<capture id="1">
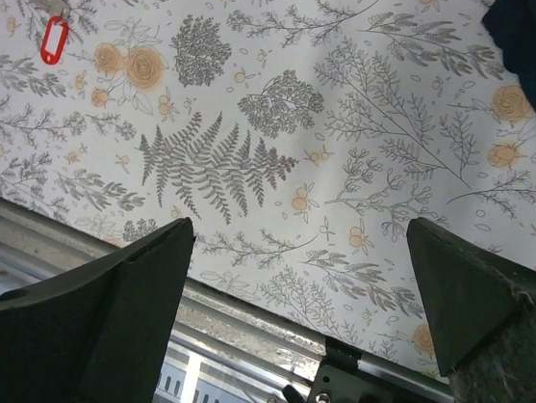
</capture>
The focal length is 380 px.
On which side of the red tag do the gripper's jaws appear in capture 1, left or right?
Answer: right
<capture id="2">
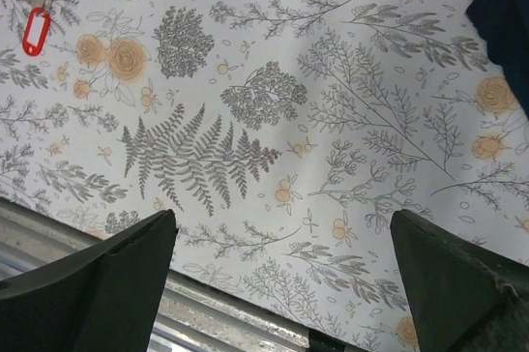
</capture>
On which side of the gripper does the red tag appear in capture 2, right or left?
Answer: left
